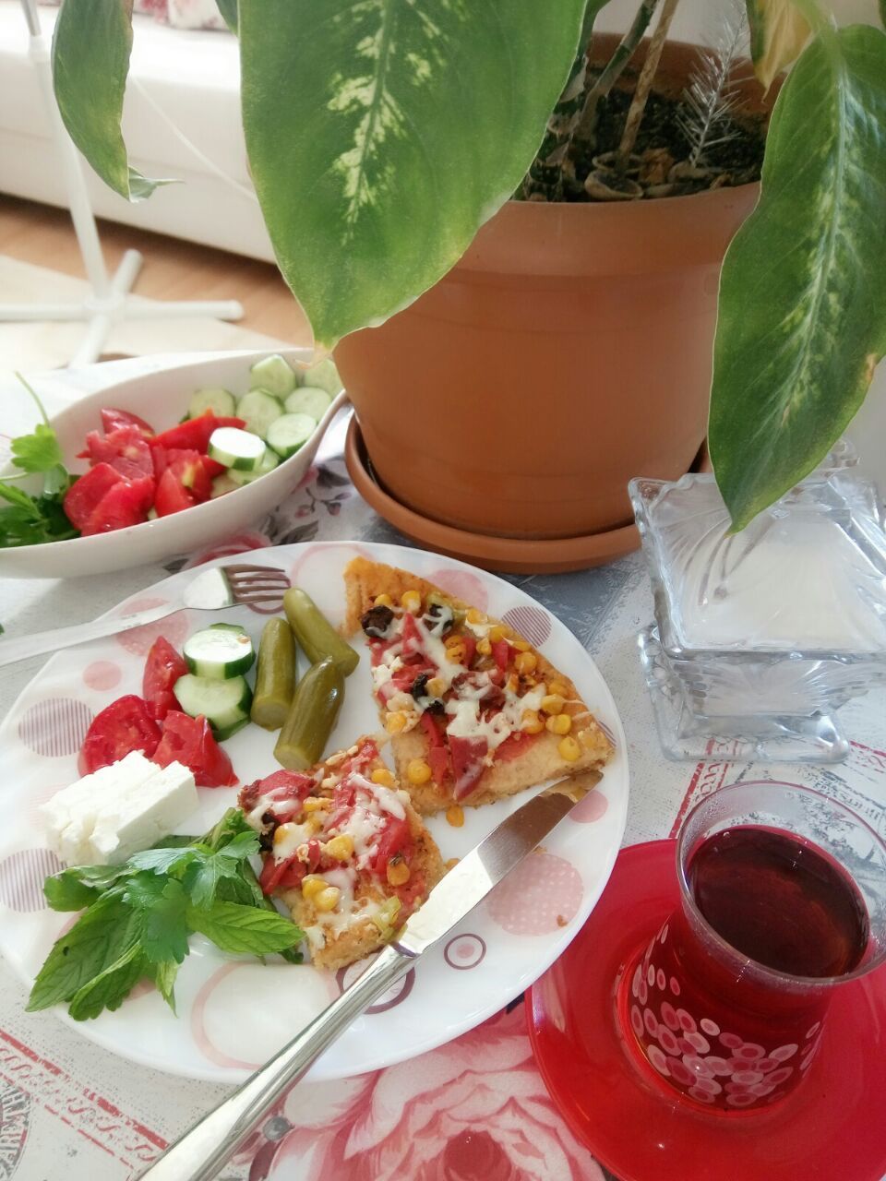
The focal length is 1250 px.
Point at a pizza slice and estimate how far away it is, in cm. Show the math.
Location: (463, 695)
Edge pixels: (345, 578), (553, 777)
Span in the image = sqrt((553 - 345)^2 + (777 - 578)^2) = 288 px
Real span: about 12.2 cm
Distance = focal length * real span / span in the image = 1250 * 12.2 / 288 = 53.0 cm
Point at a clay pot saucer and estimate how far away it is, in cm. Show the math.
Location: (484, 543)
Edge pixels: (354, 487), (628, 553)
Span in the image = sqrt((628 - 354)^2 + (553 - 487)^2) = 282 px
Real span: about 13.4 cm
Distance = focal length * real span / span in the image = 1250 * 13.4 / 282 = 59.4 cm
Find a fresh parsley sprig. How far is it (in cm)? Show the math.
Location: (157, 919)
Edge pixels: (34, 983), (254, 876)
Span in the image = sqrt((254 - 34)^2 + (983 - 876)^2) = 245 px
Real span: about 8.5 cm
Distance = focal length * real span / span in the image = 1250 * 8.5 / 245 = 43.4 cm
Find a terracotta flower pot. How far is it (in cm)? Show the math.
Location: (552, 363)
Edge pixels: (392, 495), (758, 186)
Span in the image = sqrt((758 - 392)^2 + (495 - 186)^2) = 479 px
Real span: about 20.0 cm
Distance = focal length * real span / span in the image = 1250 * 20.0 / 479 = 52.2 cm
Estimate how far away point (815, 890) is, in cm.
41.9
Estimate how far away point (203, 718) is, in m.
0.519
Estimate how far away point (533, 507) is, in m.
0.578
